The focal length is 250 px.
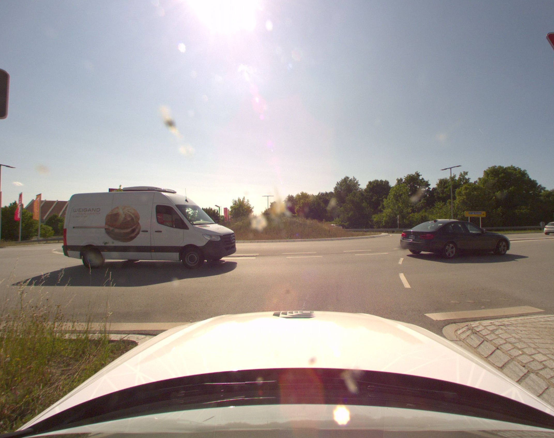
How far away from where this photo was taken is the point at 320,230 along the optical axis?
79.2 ft

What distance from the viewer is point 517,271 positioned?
6.49 metres

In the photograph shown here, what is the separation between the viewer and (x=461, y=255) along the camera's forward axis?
954 centimetres

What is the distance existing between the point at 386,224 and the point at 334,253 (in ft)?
126

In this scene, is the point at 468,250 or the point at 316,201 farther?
the point at 316,201

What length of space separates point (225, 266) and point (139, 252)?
2.82m

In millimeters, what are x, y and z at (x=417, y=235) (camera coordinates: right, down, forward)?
(5264, 587, 9115)

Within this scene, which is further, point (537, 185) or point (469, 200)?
point (537, 185)

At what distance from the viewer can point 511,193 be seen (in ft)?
153

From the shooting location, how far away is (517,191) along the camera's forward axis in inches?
1825

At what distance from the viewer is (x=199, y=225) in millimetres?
8846

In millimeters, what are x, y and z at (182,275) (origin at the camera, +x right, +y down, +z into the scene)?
(-2617, 1551, 7193)

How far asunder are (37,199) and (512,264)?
184ft

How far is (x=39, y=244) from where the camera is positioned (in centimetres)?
2843

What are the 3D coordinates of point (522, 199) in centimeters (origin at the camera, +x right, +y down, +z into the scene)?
(4897, -378, 4726)

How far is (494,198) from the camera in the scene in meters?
41.3

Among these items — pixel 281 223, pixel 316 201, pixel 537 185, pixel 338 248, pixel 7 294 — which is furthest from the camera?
pixel 316 201

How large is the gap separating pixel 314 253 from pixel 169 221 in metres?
6.07

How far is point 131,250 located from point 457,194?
52.0 meters

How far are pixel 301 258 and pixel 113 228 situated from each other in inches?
259

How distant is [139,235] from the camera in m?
8.52

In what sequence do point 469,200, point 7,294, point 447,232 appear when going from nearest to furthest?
point 7,294, point 447,232, point 469,200

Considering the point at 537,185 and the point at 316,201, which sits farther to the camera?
the point at 316,201
